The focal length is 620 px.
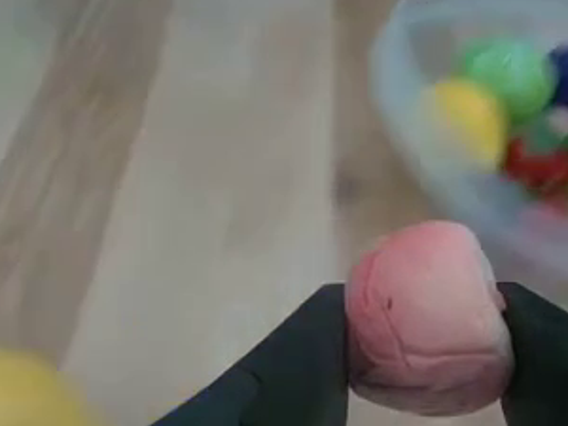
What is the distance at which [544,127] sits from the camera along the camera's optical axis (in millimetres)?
263

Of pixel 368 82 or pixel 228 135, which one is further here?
pixel 368 82

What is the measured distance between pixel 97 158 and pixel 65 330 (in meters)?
0.08

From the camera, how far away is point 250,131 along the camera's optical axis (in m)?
0.29

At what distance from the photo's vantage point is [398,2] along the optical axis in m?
0.38

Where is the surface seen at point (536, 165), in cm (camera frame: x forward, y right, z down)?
(24.5, 10.5, -2.0)

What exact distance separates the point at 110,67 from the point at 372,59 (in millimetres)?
136

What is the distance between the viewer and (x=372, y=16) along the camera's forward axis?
1.198ft

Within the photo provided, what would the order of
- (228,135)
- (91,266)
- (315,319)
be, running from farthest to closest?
(228,135), (91,266), (315,319)

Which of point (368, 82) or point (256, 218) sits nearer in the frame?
point (256, 218)

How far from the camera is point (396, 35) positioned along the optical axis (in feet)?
0.91

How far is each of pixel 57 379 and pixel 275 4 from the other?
25.3 centimetres

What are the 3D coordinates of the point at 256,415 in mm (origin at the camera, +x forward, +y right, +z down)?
(63, -3, 20)

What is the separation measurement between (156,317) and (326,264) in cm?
6.8

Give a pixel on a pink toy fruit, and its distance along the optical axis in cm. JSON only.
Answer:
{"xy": [428, 320], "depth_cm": 9.2}

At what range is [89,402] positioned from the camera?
8.02 inches

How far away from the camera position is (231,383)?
71 millimetres

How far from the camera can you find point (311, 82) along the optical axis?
0.32 metres
